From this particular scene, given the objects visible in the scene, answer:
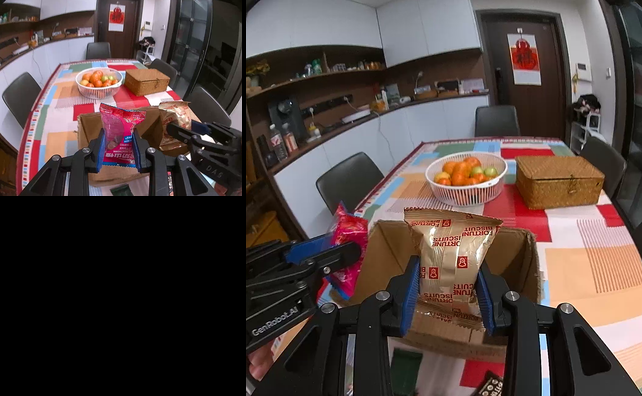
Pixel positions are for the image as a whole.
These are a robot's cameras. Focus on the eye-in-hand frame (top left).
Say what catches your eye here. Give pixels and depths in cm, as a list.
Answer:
- open cardboard box (90, 125): 23.1 cm
- red snack packet (120, 133): 10.3 cm
- worktop (59, 108): 40.9 cm

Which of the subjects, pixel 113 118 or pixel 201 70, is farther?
pixel 201 70

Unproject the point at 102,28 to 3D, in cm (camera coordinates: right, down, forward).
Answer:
(-37.6, -149.3, 179.3)

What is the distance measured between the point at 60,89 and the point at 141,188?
620 mm

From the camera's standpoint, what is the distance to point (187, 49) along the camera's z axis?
1215 mm

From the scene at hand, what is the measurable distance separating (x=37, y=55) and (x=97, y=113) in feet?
5.04

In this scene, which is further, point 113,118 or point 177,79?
point 177,79

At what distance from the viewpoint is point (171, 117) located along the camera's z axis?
0.12 metres

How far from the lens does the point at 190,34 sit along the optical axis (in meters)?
1.06

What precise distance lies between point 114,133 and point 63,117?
360mm

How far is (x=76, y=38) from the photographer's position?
1413mm

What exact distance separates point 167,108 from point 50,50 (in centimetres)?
198.7

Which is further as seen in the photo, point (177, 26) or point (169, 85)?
point (177, 26)

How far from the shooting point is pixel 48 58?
4.641 ft

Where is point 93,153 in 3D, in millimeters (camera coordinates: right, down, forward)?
(-23, 45, 73)

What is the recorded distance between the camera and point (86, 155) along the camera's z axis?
0.07m

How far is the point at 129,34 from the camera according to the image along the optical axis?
6.655 ft

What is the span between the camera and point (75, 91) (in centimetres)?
53.0
